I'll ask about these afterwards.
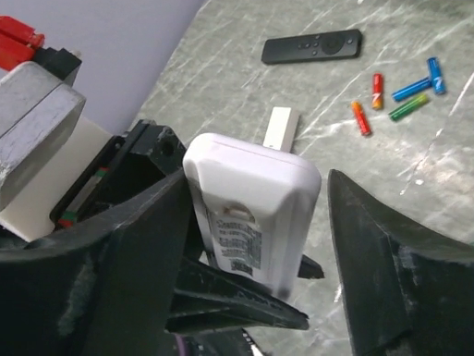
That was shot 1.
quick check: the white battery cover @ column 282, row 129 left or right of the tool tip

Right

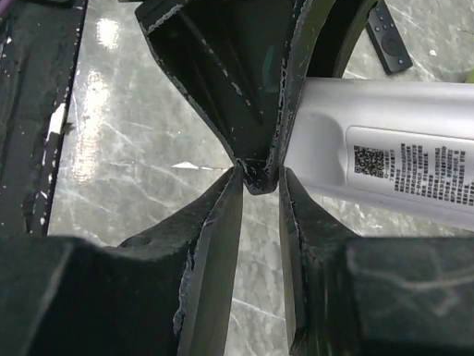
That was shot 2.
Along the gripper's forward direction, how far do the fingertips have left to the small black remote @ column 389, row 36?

31.3 centimetres

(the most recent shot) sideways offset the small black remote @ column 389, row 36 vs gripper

Right: 15.4 centimetres

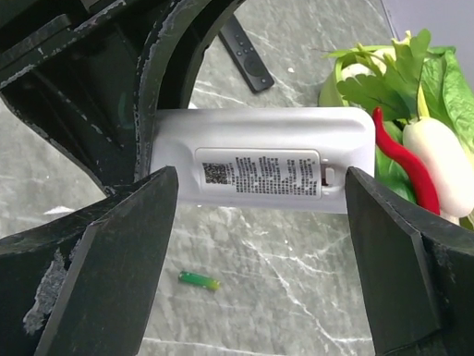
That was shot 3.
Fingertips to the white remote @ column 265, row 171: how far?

1.0 centimetres

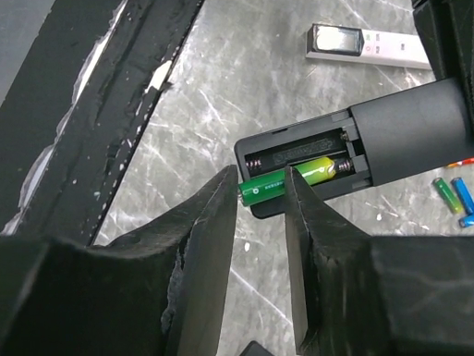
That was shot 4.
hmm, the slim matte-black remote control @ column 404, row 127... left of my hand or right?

Right

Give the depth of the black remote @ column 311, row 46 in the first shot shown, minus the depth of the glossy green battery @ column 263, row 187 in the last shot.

34.1 centimetres

